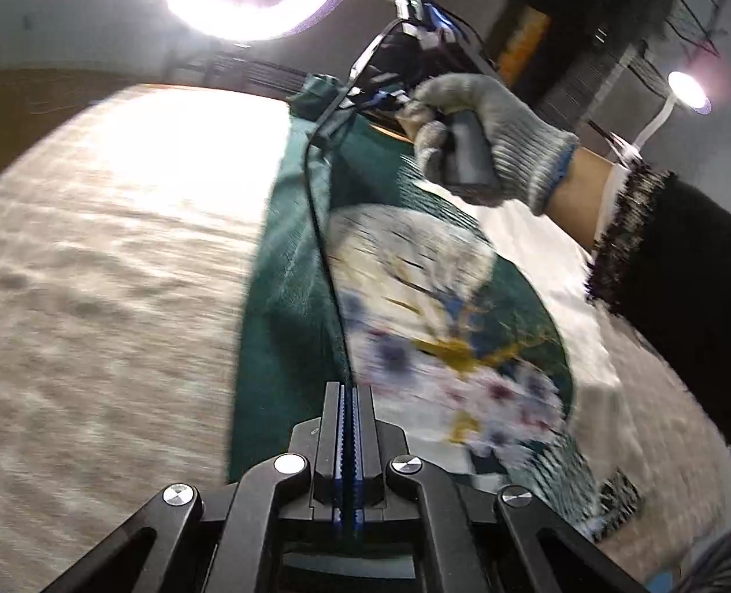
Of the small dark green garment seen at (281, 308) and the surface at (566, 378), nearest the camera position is the small dark green garment seen at (281, 308).
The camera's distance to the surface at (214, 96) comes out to 0.434 m.
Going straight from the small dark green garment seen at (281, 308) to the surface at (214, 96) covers 0.410 m.
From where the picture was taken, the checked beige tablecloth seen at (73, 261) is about 0.186 m away.
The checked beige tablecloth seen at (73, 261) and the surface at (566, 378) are 0.419 m apart.
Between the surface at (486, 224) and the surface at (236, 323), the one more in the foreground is the surface at (236, 323).
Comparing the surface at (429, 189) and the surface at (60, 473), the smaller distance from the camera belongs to the surface at (60, 473).
